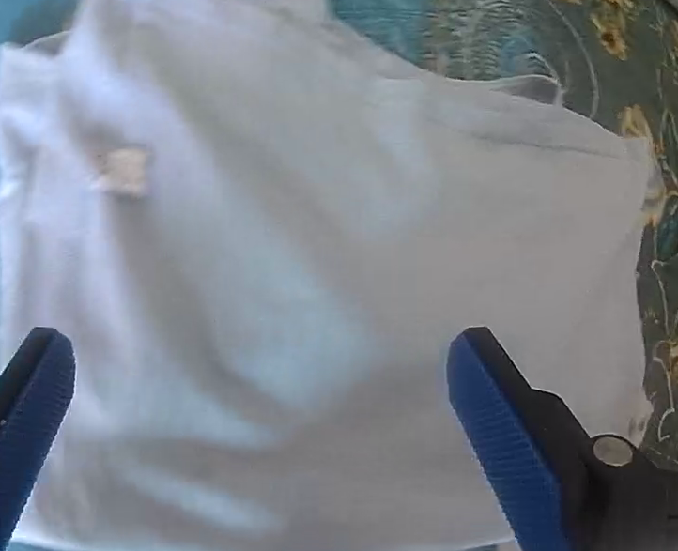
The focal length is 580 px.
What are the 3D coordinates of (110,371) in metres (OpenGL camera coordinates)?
(-0.083, -0.038, -0.200)

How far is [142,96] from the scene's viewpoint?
19.4cm

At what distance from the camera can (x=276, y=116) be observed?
229 millimetres

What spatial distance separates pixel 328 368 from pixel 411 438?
0.198 feet

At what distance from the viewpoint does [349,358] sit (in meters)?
0.254

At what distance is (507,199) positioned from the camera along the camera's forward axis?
29.4 centimetres

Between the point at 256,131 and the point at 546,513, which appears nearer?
the point at 546,513

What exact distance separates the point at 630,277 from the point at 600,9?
19.1 cm

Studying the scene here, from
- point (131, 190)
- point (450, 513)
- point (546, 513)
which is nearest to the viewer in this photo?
point (546, 513)

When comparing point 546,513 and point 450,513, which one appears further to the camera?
point 450,513

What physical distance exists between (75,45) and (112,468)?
0.165m

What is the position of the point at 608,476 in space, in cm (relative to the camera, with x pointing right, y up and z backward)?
(4.3, -3.3, -8.0)

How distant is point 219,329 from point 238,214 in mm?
46

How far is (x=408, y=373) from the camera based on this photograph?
26.9 cm

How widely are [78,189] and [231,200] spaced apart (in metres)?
0.060

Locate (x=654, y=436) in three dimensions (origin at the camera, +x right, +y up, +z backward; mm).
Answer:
(235, -127, -373)

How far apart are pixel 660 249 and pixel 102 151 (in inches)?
14.61

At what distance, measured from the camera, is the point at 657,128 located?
382 mm

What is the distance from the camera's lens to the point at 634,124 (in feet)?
1.203

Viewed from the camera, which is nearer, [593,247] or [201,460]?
[201,460]

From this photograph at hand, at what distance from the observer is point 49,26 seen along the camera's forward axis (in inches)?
7.92

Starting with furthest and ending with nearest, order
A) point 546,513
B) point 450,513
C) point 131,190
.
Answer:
point 450,513
point 131,190
point 546,513

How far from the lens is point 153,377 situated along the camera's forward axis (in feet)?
0.691
